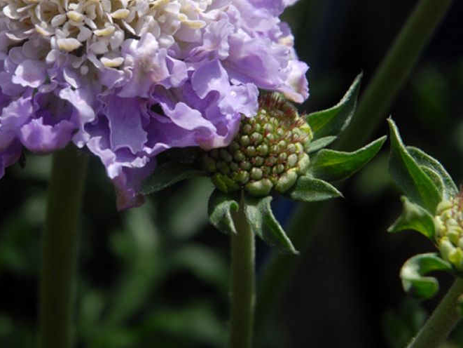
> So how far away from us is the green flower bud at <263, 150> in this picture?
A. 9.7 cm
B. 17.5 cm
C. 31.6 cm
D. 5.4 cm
B. 17.5 cm
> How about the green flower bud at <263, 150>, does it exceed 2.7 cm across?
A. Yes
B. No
B. No
